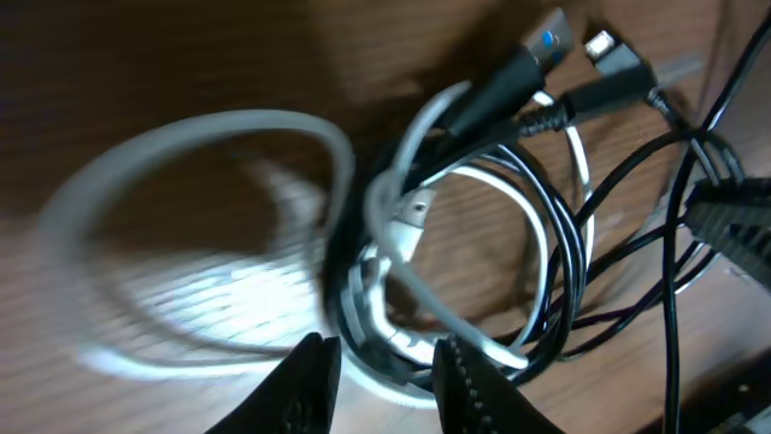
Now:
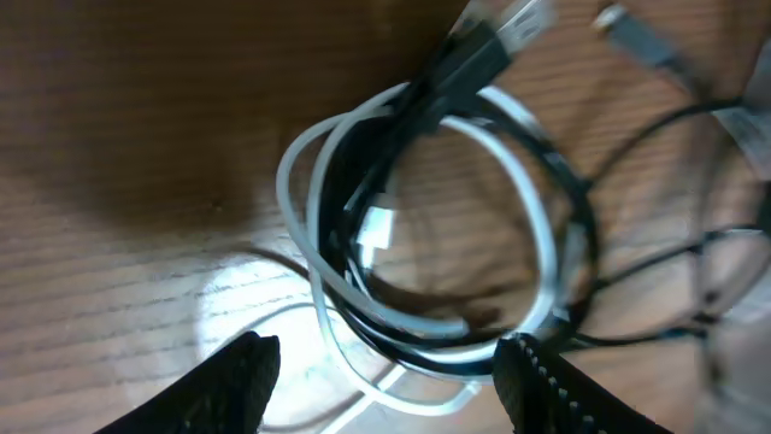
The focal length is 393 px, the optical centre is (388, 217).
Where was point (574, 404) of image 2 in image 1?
on the gripper
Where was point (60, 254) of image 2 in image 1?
[42, 365]
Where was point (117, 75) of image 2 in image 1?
[74, 160]
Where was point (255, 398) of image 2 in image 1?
on the gripper
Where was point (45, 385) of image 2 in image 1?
out of view
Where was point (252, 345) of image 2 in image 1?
on the gripper
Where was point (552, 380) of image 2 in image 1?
on the gripper
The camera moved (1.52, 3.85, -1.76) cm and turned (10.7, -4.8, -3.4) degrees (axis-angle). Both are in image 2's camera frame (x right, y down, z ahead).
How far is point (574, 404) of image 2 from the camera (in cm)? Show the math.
In image 1: it moves with the camera, so can't triangulate
Depth ≈ 6.4 cm
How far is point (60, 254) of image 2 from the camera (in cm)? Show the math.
In image 1: (42, 365)
Lens distortion: small
Without the rotation = (42, 365) rotated by (-10.7, 4.8, 3.4) degrees = (61, 421)
Disparity in y = 421 − 254 = 167 px
Pixels from centre = 421 − 217 = 204 px
Depth = (focal length × move down − pixels from centre × move ahead) ÷ disparity = (393 × 3.85 − 204 × (-1.76)) ÷ 167 = (1513.05 − (-359.04)) ÷ 167 = 1872.09 ÷ 167 = 11.2 cm
